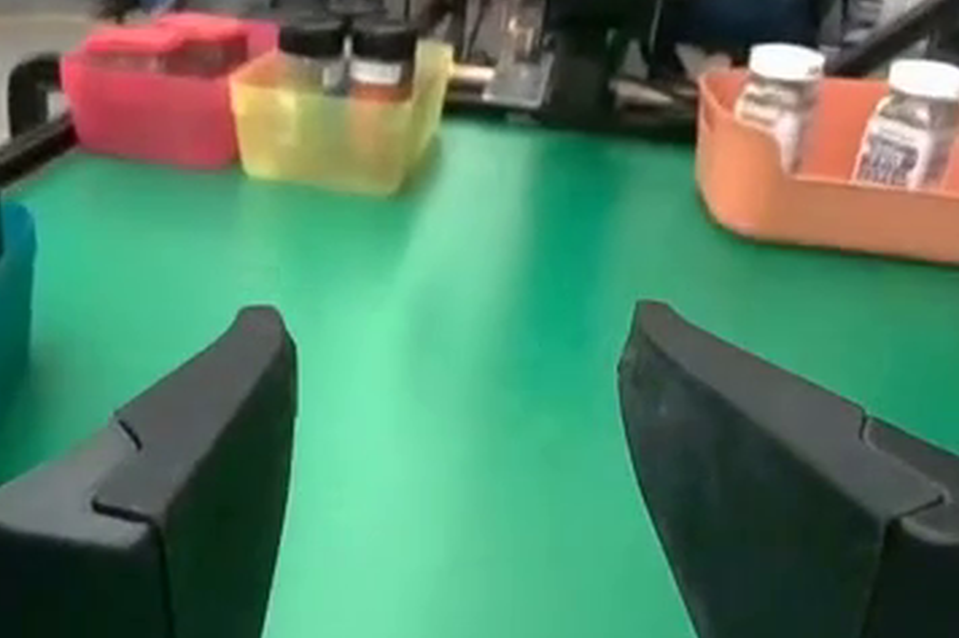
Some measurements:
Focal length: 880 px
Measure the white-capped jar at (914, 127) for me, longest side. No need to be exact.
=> 3 inches.
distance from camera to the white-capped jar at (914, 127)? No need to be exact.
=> 21 inches.
